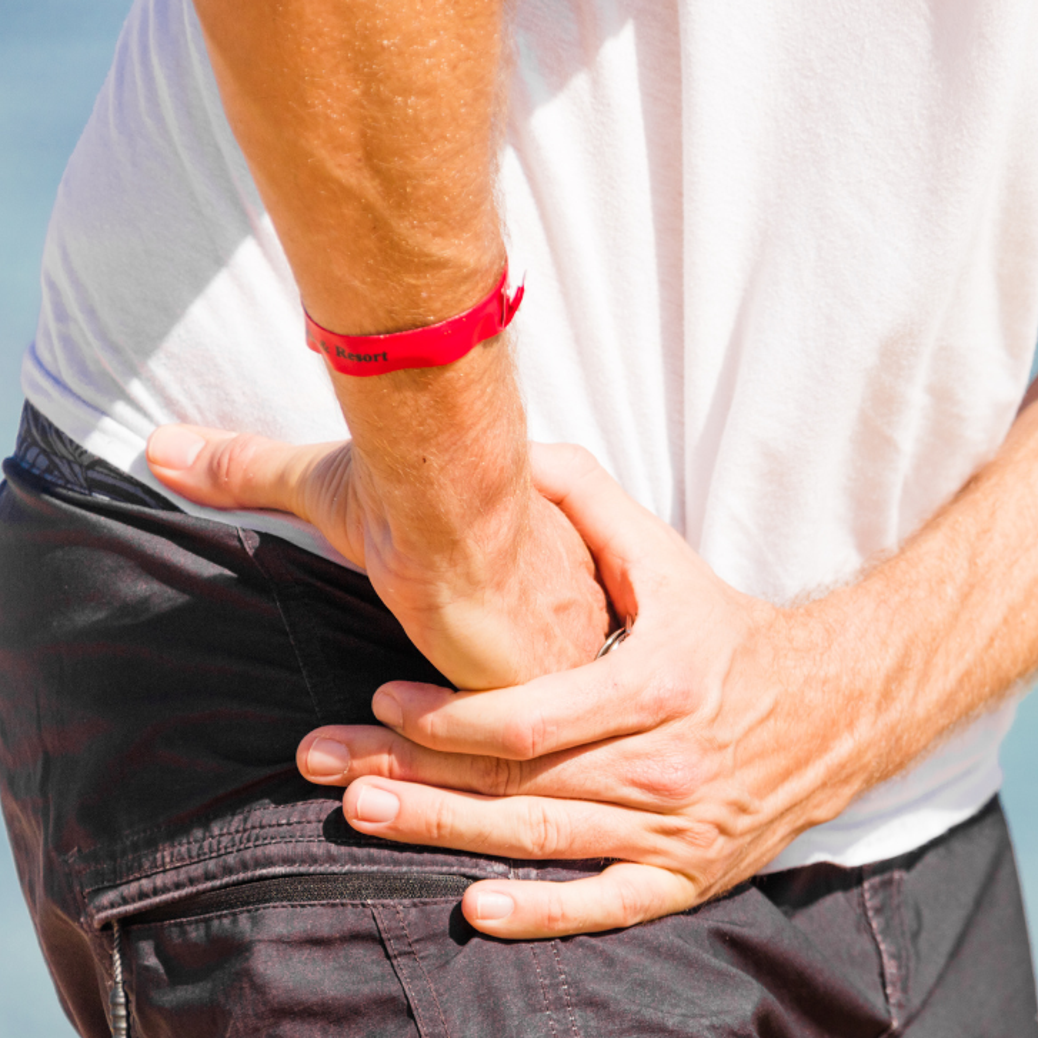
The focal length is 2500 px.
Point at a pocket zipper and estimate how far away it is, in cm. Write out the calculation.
Pixel: (271, 894)
Endpoints: (112, 963), (476, 880)
Size in the image = sqrt((476 - 112)^2 + (963 - 880)^2) = 373 px
True size: about 12.7 cm
Distance = focal length * true size / size in the image = 2500 * 12.7 / 373 = 85.1 cm
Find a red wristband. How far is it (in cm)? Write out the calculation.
Pixel: (419, 340)
Endpoints: (324, 359), (514, 314)
Size in the image = sqrt((514 - 324)^2 + (359 - 314)^2) = 195 px
True size: about 6.0 cm
Distance = focal length * true size / size in the image = 2500 * 6.0 / 195 = 76.9 cm
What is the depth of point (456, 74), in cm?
73.8
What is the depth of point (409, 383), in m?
0.77
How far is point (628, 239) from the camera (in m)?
0.90
